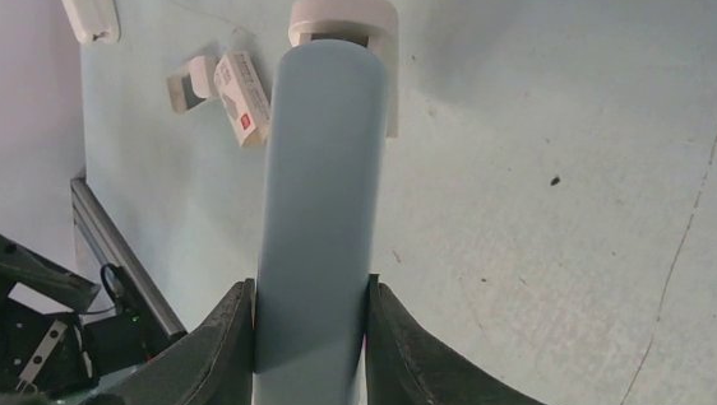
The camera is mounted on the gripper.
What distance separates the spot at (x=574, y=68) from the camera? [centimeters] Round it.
20 centimeters

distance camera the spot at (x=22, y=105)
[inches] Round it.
28 inches

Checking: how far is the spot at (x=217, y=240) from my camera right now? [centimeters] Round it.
44 centimeters

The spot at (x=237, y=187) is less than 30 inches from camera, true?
yes

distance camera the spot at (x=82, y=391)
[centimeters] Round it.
53 centimeters

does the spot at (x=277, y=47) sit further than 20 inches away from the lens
no

